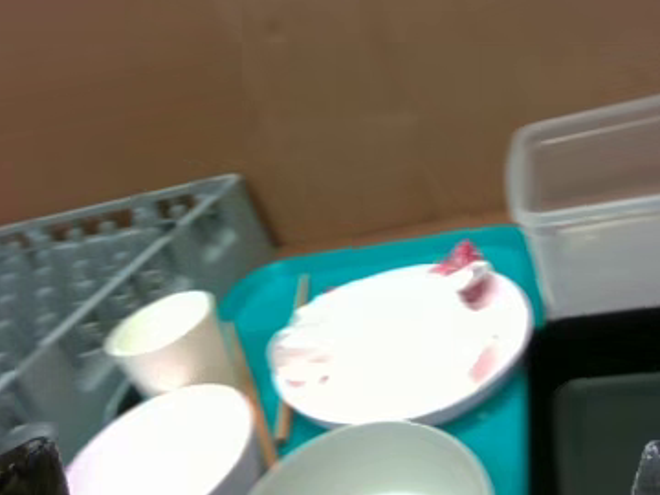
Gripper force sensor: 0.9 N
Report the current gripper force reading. The gripper force sensor reads 0.9 N.
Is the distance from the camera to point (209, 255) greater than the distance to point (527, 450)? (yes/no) yes
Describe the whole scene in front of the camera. A blurry view shows a teal tray holding a white plate with red and pink markings, with pale cups or bowls and wooden sticks close by. A grey rack or crate with rows of prongs is on the left, and a clear plastic container is on the right above something black. A plain brown surface fills the background.
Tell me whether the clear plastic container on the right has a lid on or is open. The clear plastic container looks open, with no lid on it.
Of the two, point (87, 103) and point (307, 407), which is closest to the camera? point (307, 407)
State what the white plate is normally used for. It is normally used for serving or holding food.
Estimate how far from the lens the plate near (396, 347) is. 17.5 inches
